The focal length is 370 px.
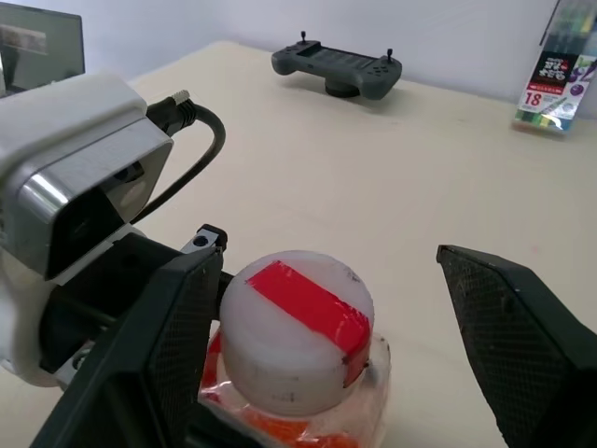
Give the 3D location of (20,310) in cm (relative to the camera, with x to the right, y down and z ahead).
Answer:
(-8.9, 2.8, 11.7)

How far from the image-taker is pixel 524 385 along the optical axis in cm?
6.6

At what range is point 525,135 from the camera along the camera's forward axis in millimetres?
512

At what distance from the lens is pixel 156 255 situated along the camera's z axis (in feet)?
0.417

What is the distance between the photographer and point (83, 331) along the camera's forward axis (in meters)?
0.112

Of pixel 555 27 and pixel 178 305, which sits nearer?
pixel 178 305

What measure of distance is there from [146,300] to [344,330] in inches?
1.80

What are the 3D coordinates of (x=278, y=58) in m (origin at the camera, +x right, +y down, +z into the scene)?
(-0.029, -0.274, 0.609)

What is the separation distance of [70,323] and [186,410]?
2.52 inches

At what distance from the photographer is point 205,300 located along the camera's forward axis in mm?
82

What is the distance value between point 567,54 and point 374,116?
0.830 feet

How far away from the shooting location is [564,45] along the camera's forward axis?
0.473 metres

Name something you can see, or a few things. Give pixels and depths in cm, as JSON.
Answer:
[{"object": "cap", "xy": [297, 327], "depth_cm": 8.9}, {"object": "bottle", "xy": [294, 374], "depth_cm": 8.7}]

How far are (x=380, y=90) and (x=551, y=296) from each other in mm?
514

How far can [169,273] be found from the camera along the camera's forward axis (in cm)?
7.6

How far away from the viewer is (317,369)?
0.280 feet

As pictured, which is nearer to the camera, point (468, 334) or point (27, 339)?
point (468, 334)

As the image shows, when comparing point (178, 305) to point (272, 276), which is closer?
point (178, 305)
